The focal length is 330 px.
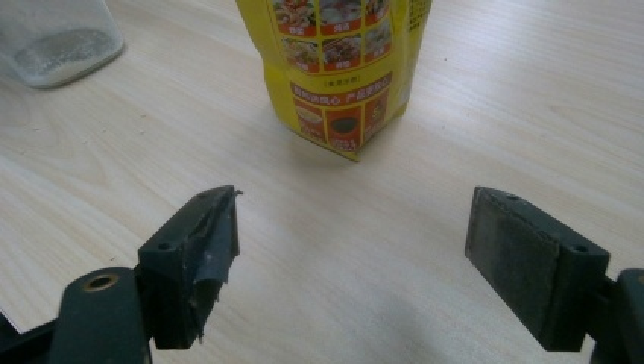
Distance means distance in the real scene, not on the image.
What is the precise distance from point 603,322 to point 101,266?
16.7cm

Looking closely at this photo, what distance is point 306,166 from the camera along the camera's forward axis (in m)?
0.166

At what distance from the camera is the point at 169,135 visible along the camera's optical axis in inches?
7.23

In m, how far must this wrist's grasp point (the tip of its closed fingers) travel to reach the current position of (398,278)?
0.042

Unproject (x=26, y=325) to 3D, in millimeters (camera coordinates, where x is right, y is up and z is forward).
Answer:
(-113, -55, 126)

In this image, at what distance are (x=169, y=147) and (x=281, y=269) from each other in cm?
9.6

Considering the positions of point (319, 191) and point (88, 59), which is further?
point (88, 59)

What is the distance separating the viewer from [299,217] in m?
0.149

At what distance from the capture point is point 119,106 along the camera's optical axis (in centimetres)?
20.0

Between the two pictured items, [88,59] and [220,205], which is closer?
[220,205]

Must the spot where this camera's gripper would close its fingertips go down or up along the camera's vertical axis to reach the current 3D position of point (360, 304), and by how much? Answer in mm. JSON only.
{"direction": "down", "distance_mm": 40}

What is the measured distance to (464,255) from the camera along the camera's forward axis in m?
0.134

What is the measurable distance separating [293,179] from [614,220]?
0.141 m

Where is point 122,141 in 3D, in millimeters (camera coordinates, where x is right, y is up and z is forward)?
(-111, 22, 183)

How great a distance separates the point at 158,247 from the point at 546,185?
0.163 m

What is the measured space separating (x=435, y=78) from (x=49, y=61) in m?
0.239

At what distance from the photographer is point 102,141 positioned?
0.602ft

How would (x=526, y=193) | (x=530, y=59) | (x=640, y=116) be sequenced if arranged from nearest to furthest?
(x=526, y=193) < (x=640, y=116) < (x=530, y=59)

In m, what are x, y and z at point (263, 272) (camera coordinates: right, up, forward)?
(-0.024, -0.037, 0.134)

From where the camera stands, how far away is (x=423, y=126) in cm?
17.9

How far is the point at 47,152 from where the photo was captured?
18.1 cm

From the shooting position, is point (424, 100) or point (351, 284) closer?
point (351, 284)

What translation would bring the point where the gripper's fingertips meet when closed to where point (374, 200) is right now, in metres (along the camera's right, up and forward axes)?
(0.016, -0.002, 0.040)

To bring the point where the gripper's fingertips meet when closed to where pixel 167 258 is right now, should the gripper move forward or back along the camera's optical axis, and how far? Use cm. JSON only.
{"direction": "back", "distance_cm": 5.0}

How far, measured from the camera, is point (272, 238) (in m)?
0.143

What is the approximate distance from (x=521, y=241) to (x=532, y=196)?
0.090 meters

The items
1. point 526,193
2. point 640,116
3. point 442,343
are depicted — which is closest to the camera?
point 442,343
